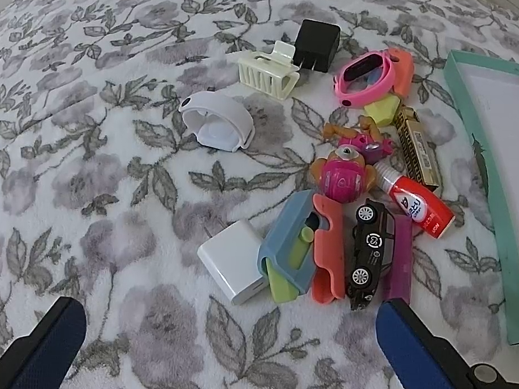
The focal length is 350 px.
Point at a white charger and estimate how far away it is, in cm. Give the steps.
Location: (228, 256)
Edges: (219, 232), (259, 291)
Size in pixels = √((259 - 219)² + (291 - 232)²) = 71 px
True size ≈ 4.6 cm
Distance from the camera = focal length × true size / size in pixels = 350 × 4.6 / 71 = 22.7 cm
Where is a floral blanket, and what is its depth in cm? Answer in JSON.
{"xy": [48, 169], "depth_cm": 30.9}
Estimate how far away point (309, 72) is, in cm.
32.6
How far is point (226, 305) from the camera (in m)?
0.227
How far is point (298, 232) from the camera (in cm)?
21.1
